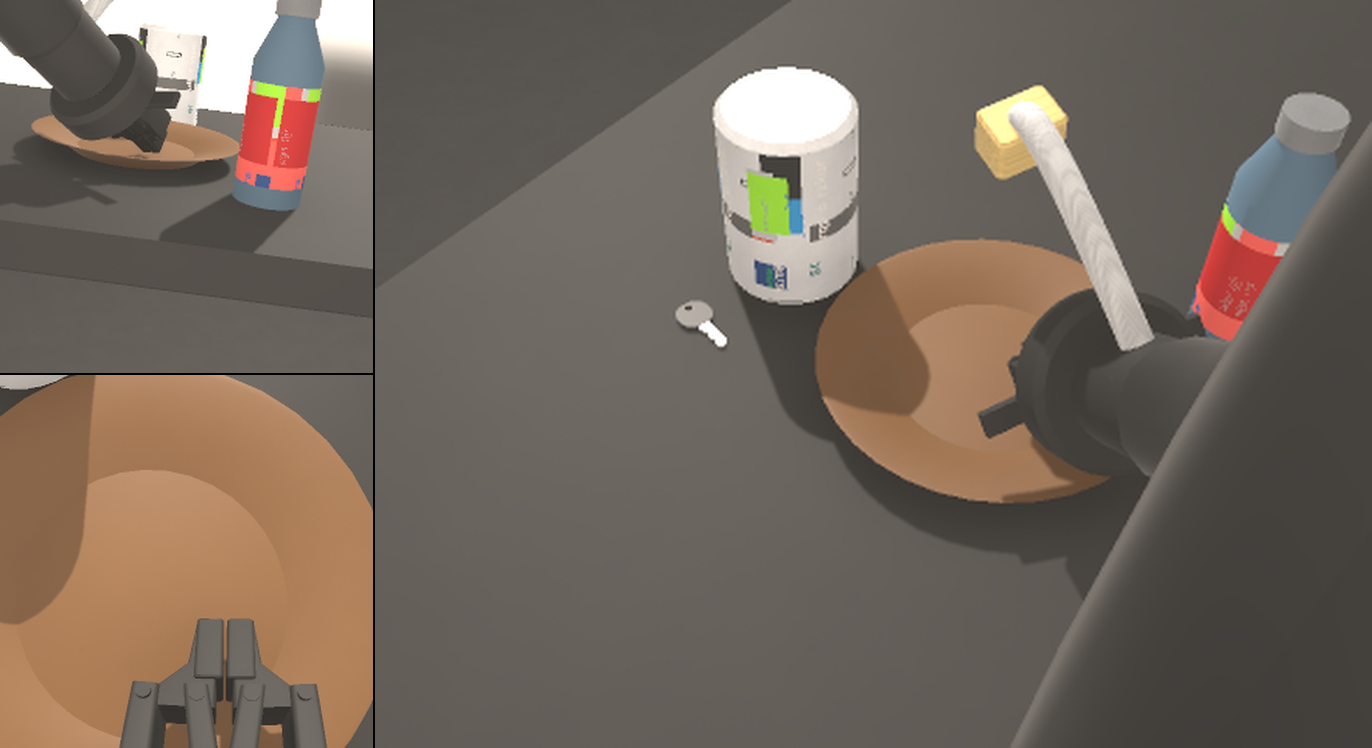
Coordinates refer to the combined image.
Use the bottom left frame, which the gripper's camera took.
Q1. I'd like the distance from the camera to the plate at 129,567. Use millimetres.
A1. ~134 millimetres

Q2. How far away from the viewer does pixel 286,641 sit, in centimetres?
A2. ~13.5 centimetres

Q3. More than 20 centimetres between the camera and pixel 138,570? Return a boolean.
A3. False

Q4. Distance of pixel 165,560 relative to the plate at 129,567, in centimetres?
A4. ~1.4 centimetres

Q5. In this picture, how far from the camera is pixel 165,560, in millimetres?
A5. ~135 millimetres

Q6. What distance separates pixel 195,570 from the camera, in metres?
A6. ~0.135 metres

